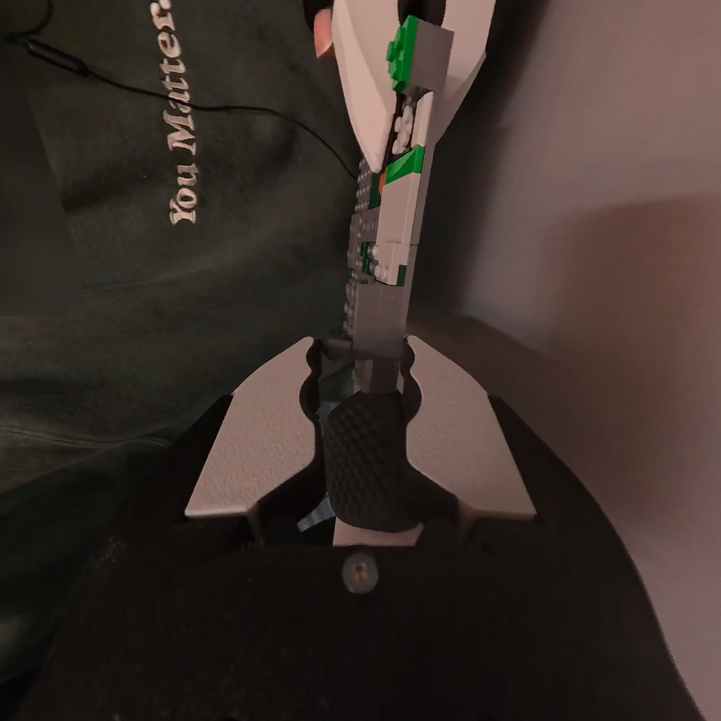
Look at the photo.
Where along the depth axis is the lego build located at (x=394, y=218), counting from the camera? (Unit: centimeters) 12.2cm
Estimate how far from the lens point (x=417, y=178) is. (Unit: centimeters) 11.1cm
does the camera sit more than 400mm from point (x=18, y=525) no
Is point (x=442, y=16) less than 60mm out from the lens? no
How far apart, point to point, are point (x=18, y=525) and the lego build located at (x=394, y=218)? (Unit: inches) 11.9in
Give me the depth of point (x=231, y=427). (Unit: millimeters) 82mm
